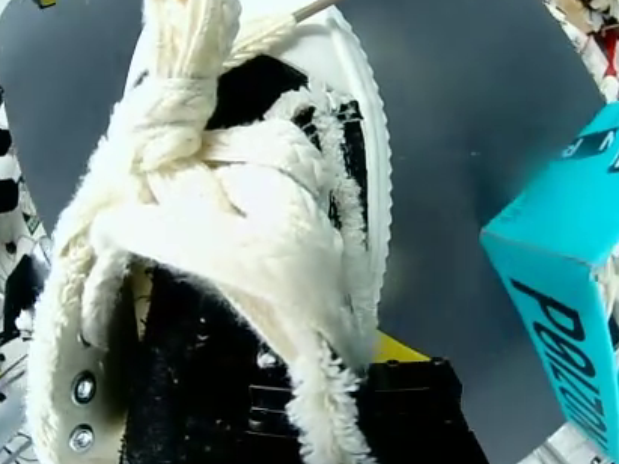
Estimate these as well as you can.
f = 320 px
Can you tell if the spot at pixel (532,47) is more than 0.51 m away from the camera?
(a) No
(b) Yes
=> (a)
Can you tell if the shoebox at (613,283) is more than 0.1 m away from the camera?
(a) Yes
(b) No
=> (a)
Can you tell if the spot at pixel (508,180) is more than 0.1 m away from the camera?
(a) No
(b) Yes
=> (b)
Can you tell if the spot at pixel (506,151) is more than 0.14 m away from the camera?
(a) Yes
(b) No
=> (a)
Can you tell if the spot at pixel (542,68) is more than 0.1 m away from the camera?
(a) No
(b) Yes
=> (b)
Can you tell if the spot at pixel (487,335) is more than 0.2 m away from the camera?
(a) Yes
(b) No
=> (a)
